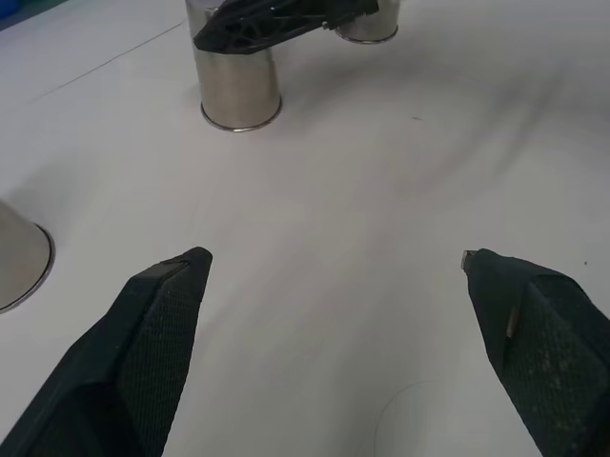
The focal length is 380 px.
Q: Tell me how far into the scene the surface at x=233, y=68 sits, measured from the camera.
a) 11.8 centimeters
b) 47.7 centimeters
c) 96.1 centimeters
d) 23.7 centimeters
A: d
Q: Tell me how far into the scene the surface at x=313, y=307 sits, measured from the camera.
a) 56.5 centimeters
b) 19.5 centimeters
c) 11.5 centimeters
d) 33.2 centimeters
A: b
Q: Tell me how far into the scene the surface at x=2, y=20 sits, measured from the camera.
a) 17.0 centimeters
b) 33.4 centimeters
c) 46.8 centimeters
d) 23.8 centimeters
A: b
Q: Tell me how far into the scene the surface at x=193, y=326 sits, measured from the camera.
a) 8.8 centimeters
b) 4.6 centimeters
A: a
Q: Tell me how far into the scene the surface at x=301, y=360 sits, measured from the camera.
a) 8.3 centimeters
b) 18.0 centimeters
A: b
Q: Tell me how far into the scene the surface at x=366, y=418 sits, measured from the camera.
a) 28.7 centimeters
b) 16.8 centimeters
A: b
